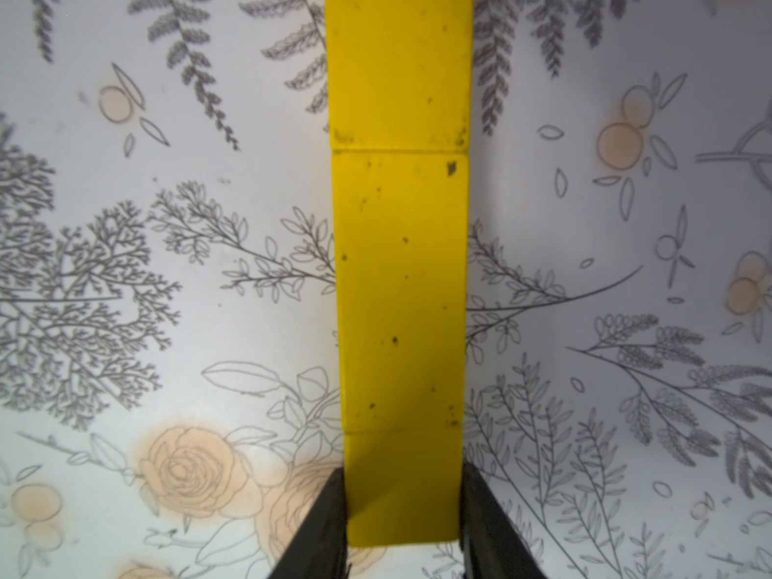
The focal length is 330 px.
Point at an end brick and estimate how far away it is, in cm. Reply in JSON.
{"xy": [401, 290], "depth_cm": 7.5}
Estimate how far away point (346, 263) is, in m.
0.073
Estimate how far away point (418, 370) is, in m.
0.079
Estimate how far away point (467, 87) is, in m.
0.069
